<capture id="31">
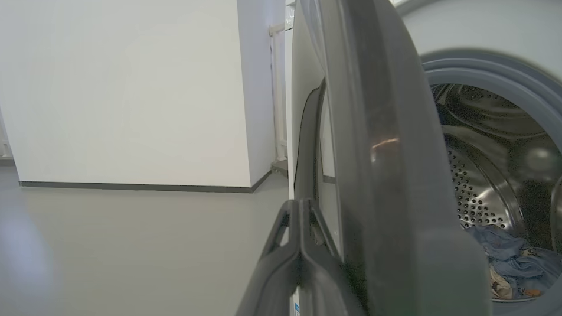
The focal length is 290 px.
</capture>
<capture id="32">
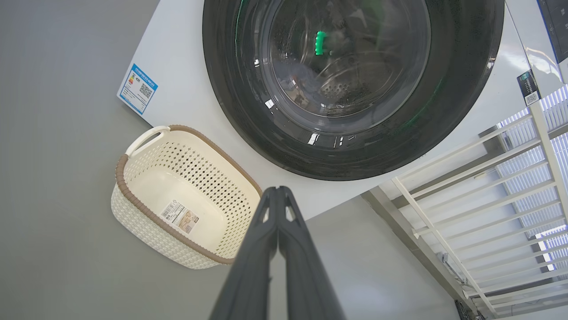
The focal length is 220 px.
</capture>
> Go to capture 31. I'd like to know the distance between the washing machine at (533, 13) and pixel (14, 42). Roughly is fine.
I get 2.2 meters.
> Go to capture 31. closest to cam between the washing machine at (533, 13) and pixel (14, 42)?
The washing machine at (533, 13), I think.
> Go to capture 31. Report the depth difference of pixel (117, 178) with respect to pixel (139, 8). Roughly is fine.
Roughly 0.3 meters farther from the camera.
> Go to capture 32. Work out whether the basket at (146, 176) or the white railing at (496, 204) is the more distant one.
The white railing, I'd say.
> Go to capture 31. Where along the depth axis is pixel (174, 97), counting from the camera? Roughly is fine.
Maybe 1.5 meters.
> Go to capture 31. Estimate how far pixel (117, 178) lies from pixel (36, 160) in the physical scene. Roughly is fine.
0.5 meters
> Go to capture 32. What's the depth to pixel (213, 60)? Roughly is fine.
Looks like 0.4 meters.
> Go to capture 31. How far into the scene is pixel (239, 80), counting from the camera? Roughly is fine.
Somewhere near 1.4 meters.
